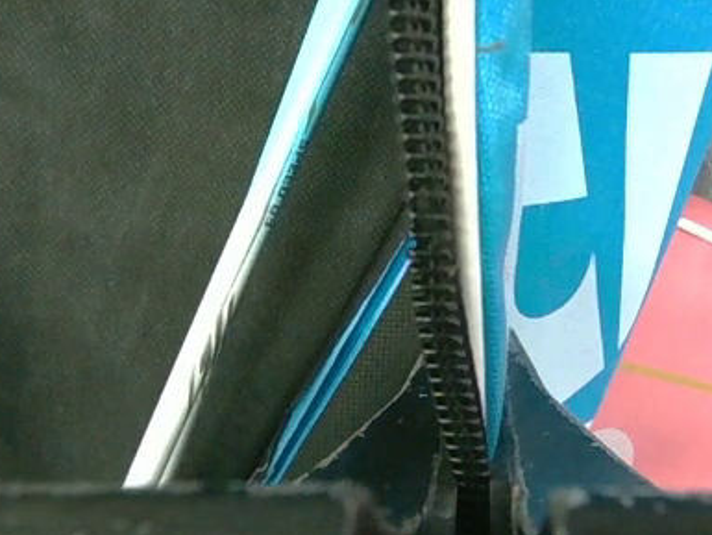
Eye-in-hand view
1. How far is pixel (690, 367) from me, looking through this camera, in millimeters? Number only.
220
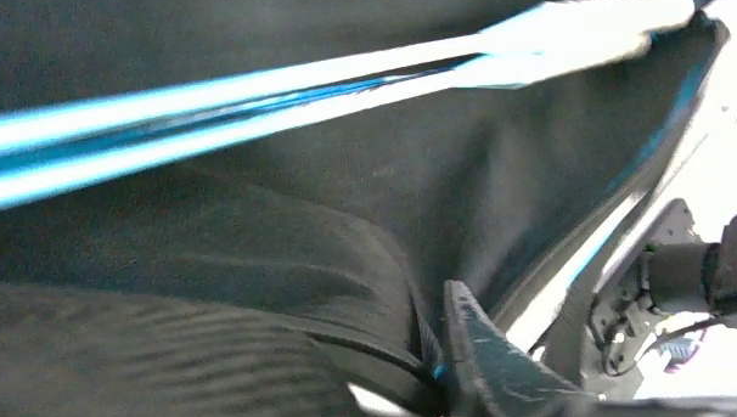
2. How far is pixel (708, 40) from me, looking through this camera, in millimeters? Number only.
292
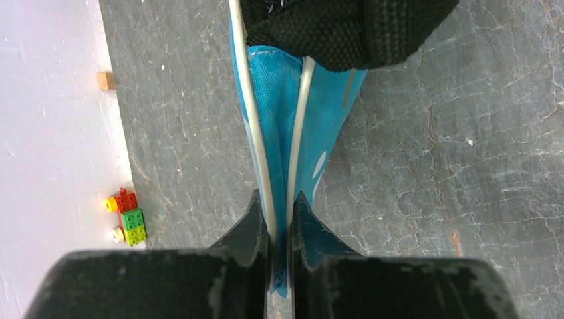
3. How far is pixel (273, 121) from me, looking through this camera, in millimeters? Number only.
89
